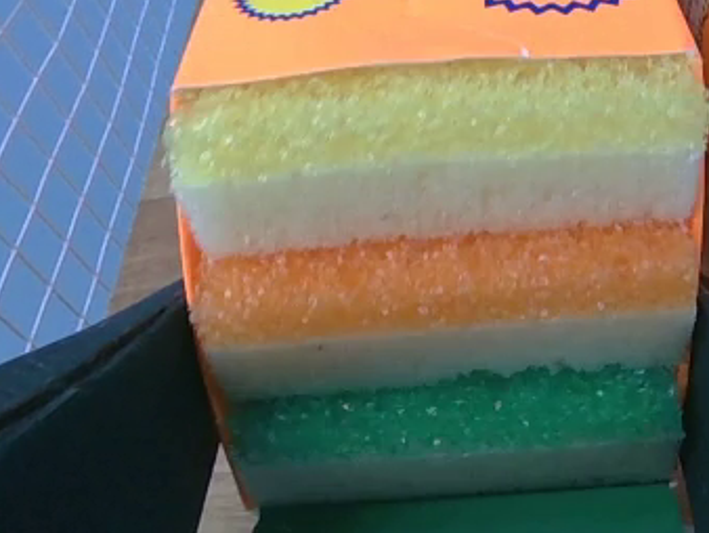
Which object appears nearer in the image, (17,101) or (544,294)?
(544,294)

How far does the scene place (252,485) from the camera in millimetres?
125

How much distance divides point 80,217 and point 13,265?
0.023m

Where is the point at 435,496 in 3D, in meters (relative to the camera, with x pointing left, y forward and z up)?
(-0.012, 0.121, -0.033)

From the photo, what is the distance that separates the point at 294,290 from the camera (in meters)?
0.112

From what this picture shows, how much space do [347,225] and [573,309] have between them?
32mm

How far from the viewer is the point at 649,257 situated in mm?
104

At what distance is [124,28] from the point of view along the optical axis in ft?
0.732

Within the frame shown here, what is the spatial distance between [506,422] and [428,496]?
1.7cm

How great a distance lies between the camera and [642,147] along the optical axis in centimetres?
9.8

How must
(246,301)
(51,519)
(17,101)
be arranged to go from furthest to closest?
(17,101)
(246,301)
(51,519)

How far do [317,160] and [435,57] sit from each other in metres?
0.020

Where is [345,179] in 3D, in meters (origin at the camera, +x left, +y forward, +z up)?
(0.001, 0.104, 0.011)

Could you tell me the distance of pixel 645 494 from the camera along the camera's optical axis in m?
0.114

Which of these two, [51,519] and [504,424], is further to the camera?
[504,424]

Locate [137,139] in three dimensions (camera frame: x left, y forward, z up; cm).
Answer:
(5.6, 22.2, 3.3)

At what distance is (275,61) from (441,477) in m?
0.062

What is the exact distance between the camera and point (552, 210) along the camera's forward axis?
0.342 feet

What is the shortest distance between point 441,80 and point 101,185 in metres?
0.125

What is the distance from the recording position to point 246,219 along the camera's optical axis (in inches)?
4.28

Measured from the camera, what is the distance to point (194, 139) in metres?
0.106

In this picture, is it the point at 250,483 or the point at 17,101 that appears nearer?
the point at 250,483

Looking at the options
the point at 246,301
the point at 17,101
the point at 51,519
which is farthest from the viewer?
the point at 17,101
